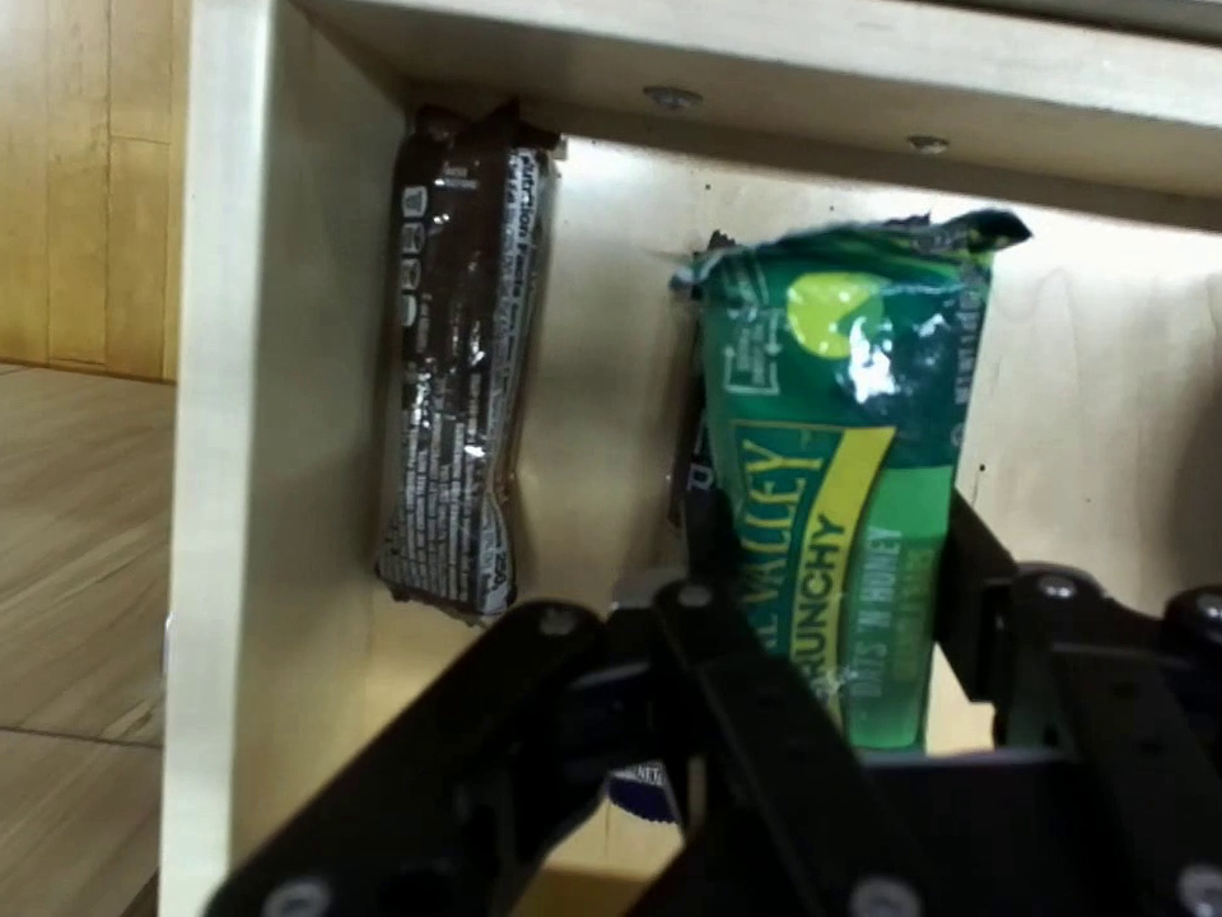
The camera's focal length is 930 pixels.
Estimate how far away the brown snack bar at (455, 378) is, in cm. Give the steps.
True size ≈ 12.2 cm
Edges: (431, 605), (484, 116)
Apparent size = √((484 - 431)² + (605 - 116)²) = 492 px
Depth = focal length × true size / apparent size = 930 × 12.2 / 492 = 23.1 cm
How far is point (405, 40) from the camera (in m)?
0.17
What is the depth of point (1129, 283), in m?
0.24
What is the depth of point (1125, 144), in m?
0.18
